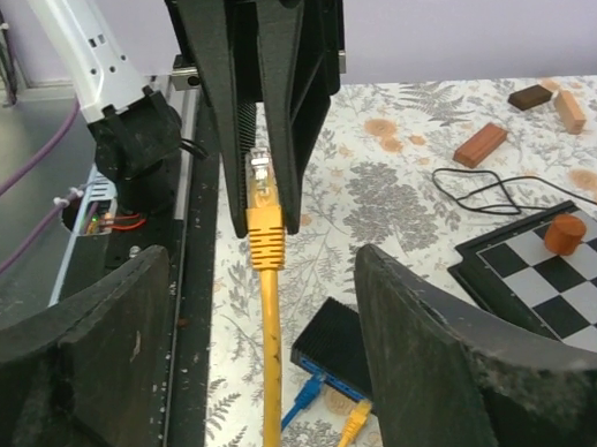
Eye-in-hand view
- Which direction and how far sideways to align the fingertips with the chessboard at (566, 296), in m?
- The lateral move that lines the hand up with the chessboard at (566, 296) is 0.28 m right.
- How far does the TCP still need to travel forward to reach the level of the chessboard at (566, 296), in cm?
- Ignoring sideways offset, the chessboard at (566, 296) is ahead of the fingertips along the gripper's pointing direction by 14 cm.
